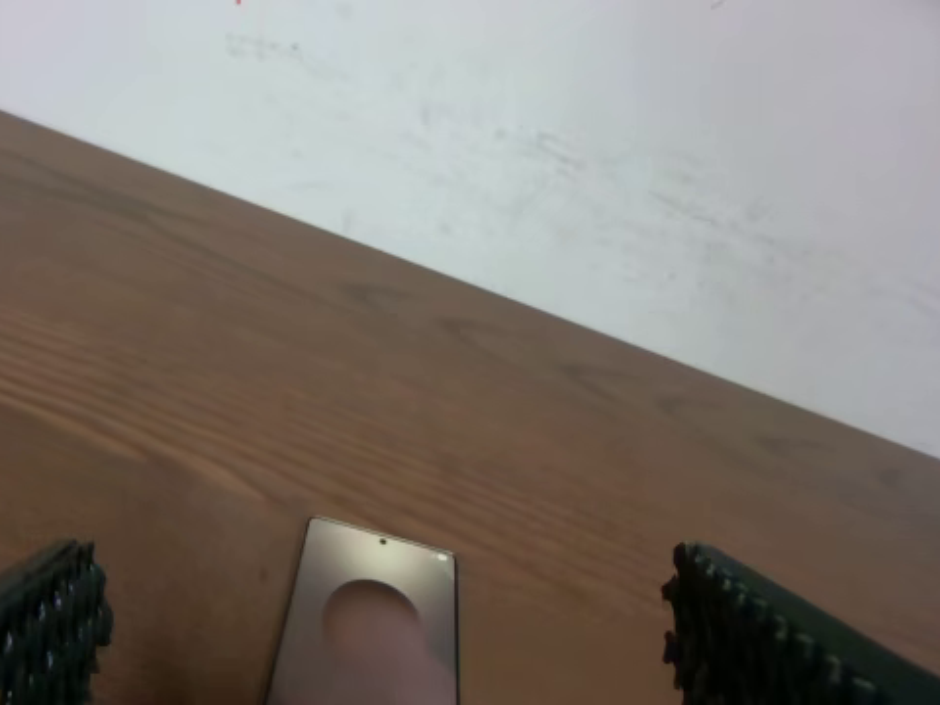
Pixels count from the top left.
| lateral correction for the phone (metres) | left by 0.014 |
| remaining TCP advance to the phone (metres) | 0.120 |
